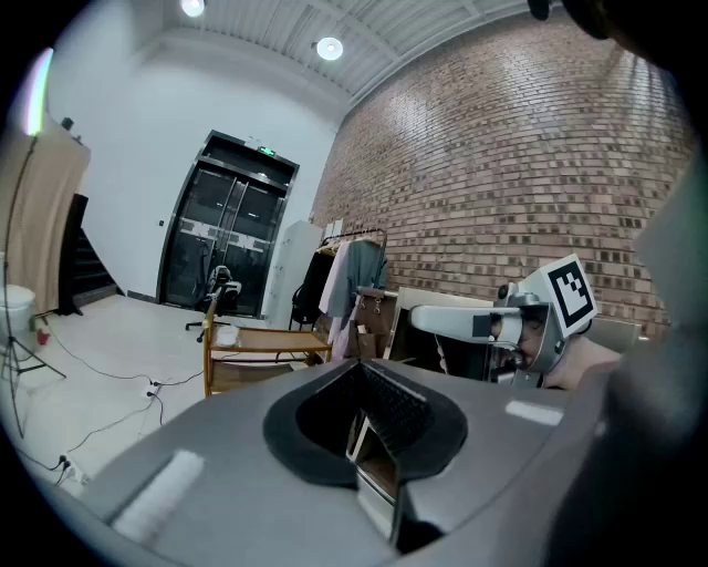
- in the picture how much farther away point (346,187) is than point (448,270)
- roughly 1.31m
- From the camera's point of view, is point (395,279) more than 0.56m away? True or false?
- true
- what depth is point (476,315) at
- roughly 0.13m
- Tell me how far it is between point (240,272) and point (476,315).
- roughly 3.56m
- Please determine how far apart point (448,270) and point (241,270) are.
- roughly 3.34m
